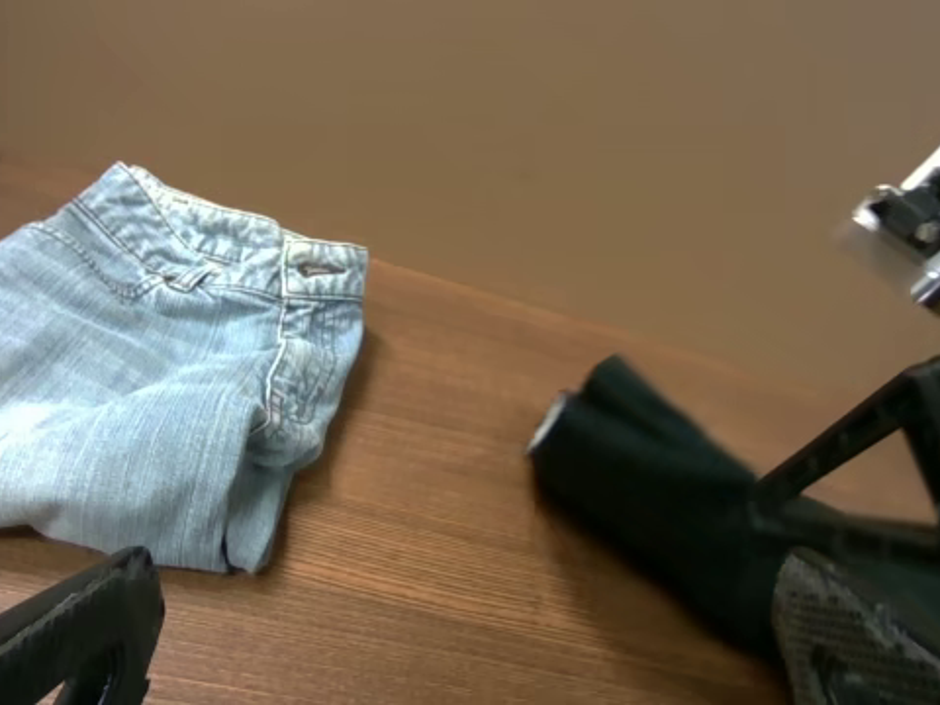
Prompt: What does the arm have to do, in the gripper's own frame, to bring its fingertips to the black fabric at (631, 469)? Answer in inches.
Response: 3.1 right; 4.6 down; 7.3 forward

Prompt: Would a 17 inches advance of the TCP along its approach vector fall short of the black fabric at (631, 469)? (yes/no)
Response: no

